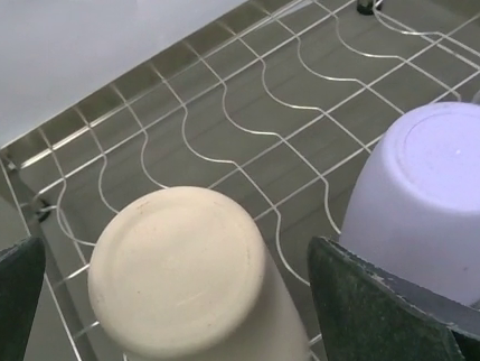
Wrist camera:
Operator: Which of the beige tumbler at <198, 318> or the lavender tumbler at <444, 195> sits with a smaller gap to the image's upper border?
Robot: the lavender tumbler
Operator: Which edge of the image, left or right, is the lavender tumbler at <444, 195> closer to than the gripper is?
Robot: right
Operator: From the camera's view, which side of the lavender tumbler at <444, 195> should you push, right or left, to slide it away from the beige tumbler at <198, 318>?
Robot: left
Operator: Which of the lavender tumbler at <444, 195> or the beige tumbler at <198, 318> would a wiper moving upward from the image's bottom border reach sooner?
Robot: the beige tumbler
